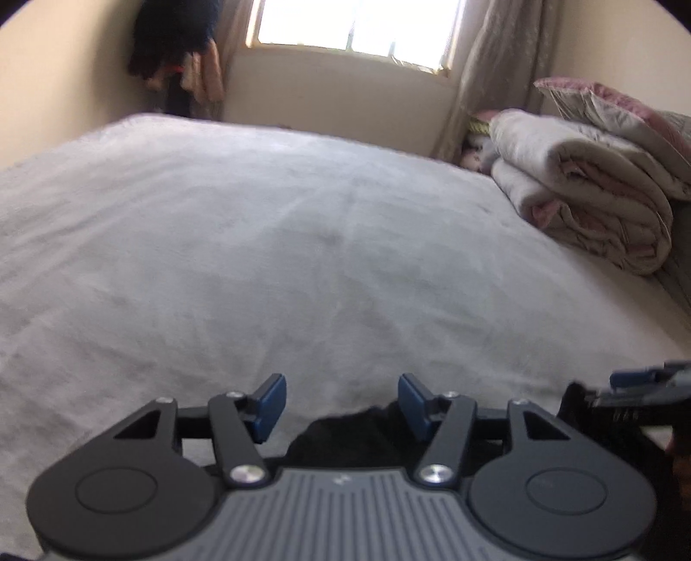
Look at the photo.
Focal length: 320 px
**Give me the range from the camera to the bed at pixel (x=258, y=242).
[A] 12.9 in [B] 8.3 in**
[A] 12.9 in

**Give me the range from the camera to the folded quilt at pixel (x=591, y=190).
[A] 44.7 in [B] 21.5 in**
[B] 21.5 in

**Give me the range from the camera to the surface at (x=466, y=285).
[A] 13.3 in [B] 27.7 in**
[A] 13.3 in

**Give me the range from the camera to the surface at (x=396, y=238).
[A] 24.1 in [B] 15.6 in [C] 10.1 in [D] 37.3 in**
[B] 15.6 in

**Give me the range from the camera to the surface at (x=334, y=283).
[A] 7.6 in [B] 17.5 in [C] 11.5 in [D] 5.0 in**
[C] 11.5 in

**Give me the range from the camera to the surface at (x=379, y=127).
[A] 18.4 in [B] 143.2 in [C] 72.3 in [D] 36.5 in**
[C] 72.3 in

